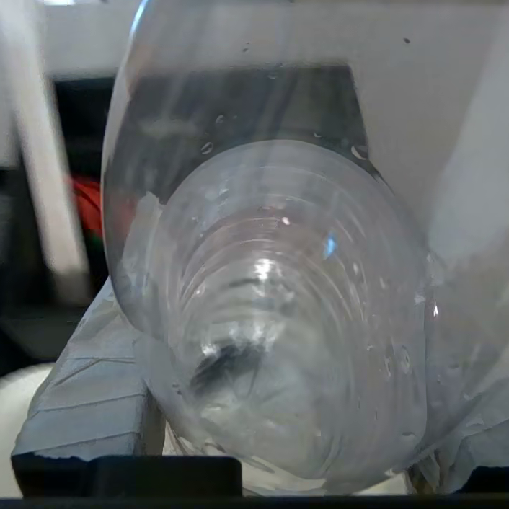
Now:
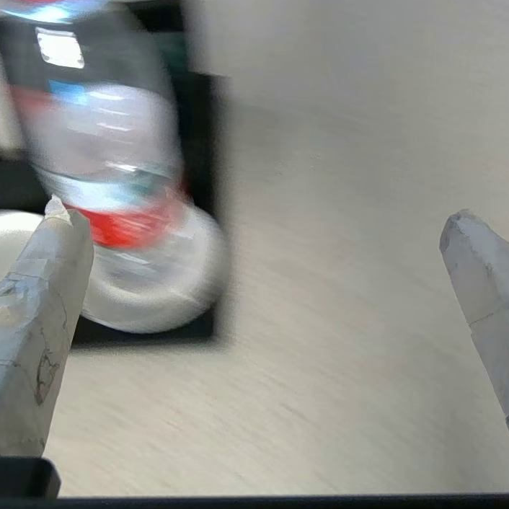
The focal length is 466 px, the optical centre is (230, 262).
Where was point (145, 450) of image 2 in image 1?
out of view
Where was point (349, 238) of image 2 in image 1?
out of view
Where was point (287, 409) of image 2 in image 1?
out of view
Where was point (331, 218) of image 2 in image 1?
out of view
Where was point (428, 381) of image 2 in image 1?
out of view
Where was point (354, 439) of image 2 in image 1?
out of view
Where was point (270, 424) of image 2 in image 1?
out of view
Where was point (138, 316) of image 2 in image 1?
out of view
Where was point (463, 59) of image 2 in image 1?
out of view
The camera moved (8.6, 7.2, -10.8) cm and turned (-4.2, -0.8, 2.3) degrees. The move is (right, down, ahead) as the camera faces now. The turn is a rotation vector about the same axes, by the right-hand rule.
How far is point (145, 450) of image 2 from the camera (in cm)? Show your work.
In image 1: out of view, so can't triangulate
Estimated depth ≈ 26.0 cm
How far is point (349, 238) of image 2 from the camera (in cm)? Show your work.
In image 1: out of view, so can't triangulate
Estimated depth ≈ 32.6 cm
